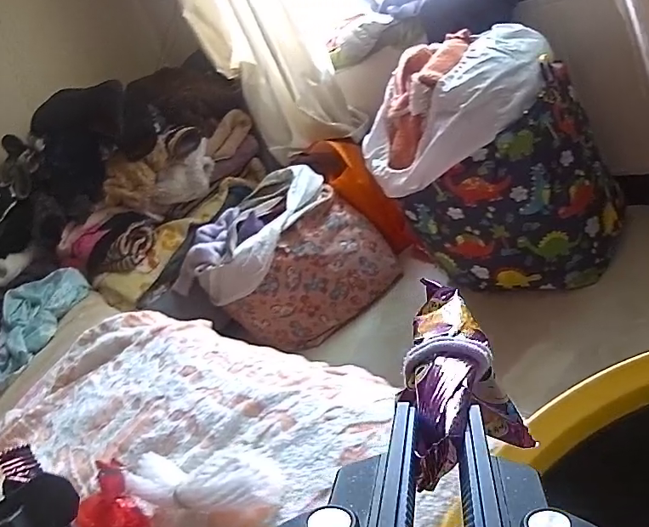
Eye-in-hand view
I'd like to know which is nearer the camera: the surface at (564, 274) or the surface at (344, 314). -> The surface at (564, 274)
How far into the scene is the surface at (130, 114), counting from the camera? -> 167.5 centimeters
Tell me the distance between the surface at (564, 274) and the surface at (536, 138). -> 32.9 centimeters
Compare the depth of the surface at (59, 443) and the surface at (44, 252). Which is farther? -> The surface at (44, 252)
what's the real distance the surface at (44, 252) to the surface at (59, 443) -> 126.3 centimeters
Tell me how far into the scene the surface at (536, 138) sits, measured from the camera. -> 98.2 centimeters
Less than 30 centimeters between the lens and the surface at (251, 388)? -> No
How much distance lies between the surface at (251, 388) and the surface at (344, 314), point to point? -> 108.0 centimeters
